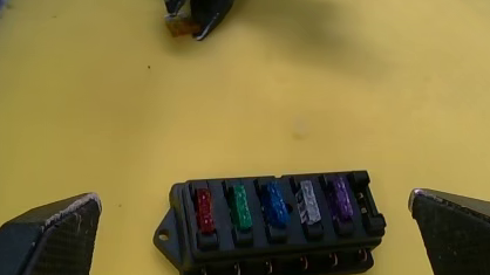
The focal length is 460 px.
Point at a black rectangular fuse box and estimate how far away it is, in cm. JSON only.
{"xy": [230, 233], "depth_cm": 19.0}
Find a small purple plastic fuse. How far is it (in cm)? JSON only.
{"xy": [339, 198], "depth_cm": 20.3}
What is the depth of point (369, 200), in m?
0.212
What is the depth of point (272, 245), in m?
0.191
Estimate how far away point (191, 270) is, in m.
0.194
